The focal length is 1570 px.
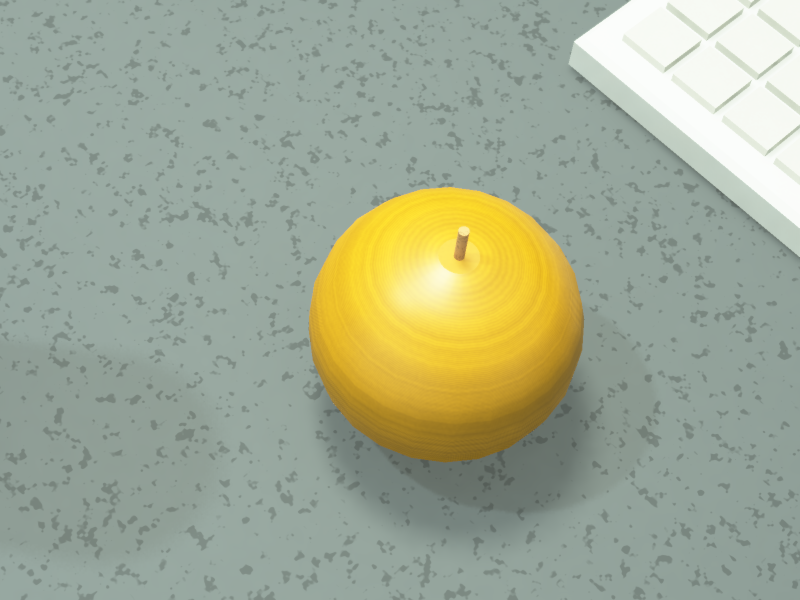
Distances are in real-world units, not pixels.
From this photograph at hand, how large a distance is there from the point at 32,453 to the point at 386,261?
0.104 meters

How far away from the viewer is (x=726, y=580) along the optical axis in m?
0.383

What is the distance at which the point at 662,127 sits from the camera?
0.445 meters

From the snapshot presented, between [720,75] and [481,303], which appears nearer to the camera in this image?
[481,303]

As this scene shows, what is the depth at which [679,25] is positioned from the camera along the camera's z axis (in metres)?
0.452

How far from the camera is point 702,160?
0.440 meters

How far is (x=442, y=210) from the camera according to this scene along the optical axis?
362 millimetres

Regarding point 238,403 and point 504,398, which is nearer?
point 504,398

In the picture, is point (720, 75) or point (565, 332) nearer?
point (565, 332)

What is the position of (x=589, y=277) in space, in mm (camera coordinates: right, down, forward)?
(51, -6, 426)

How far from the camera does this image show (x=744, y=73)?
0.445 m

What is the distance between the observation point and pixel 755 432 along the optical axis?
0.405 metres

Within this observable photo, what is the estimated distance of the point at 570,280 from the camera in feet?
1.206

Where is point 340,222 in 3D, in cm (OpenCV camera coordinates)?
(-1.6, -2.1, 42.9)

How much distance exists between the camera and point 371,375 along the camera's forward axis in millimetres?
354

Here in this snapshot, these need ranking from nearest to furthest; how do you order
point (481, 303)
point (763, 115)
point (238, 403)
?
point (481, 303), point (238, 403), point (763, 115)

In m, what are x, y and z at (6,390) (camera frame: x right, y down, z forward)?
(-0.099, 0.023, 0.395)

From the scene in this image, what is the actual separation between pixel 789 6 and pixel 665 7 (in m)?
0.036

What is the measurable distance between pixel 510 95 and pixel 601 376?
94 millimetres

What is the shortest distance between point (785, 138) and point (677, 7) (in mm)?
52

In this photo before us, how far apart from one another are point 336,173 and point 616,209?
0.258 ft

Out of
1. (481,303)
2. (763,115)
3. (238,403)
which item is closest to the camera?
(481,303)

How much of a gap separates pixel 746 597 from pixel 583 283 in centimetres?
9.4
